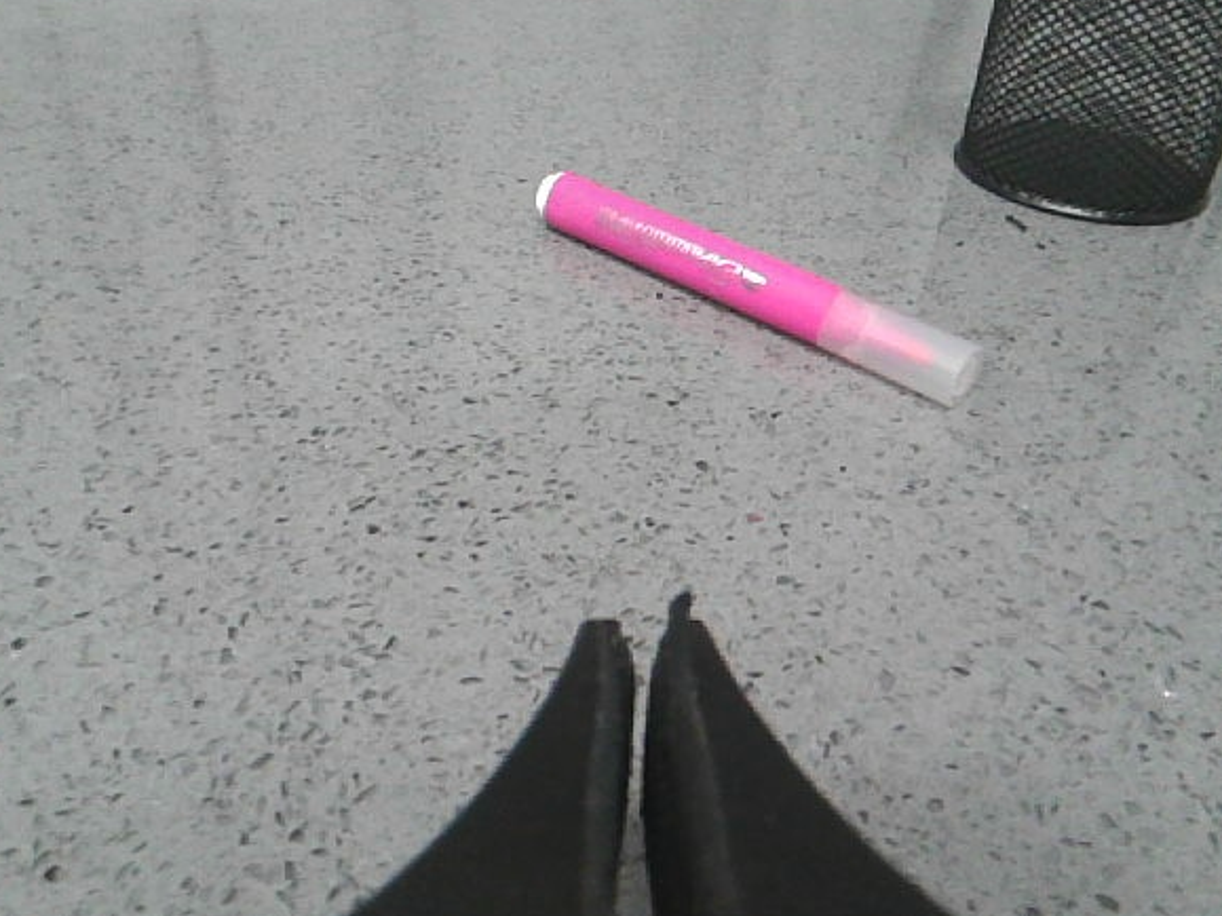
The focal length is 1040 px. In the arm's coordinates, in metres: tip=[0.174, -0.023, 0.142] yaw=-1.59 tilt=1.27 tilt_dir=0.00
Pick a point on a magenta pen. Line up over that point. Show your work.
Magenta pen: pixel (765, 288)
Where the gripper would land: (642, 884)
Offset right in the image ≈ 0.030 m
Offset up in the image ≈ 0.150 m
Image right, in the arm's axes = (cos(yaw), sin(yaw)) = (cos(-1.59), sin(-1.59)) = (-0.019, -1.000)
Image up, in the arm's axes = (-sin(yaw), cos(yaw)) = (1.000, -0.019)
Move = offset right × image right + offset up × image up = 0.030 × (-0.019, -1.000) + 0.150 × (1.000, -0.019) = (0.149, -0.033) m
New position = tip + move = (0.174, -0.023) + (0.149, -0.033) = (0.323, -0.056) m
Distance to move = √(0.149² + (-0.033)²) = 0.153 m
Lined up already (within 0.02 m)? 0.153 ≥ 0.02, so no
